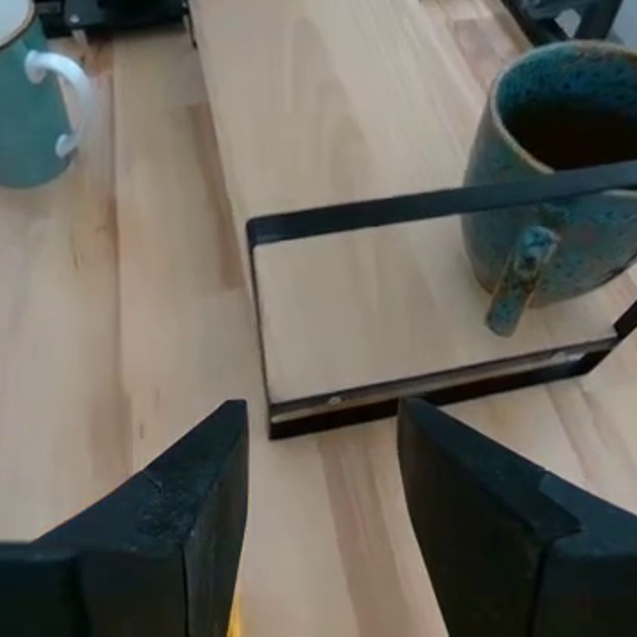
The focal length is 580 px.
Should someone behind the camera, looking the same way, grab the dark mottled mug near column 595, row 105 with their left or right hand if they want to reach across their body? -> left
If the image is split into two equal columns numbered 0 and 1 from the left, which holds the dark mottled mug, column 1 or column 0? -> column 1
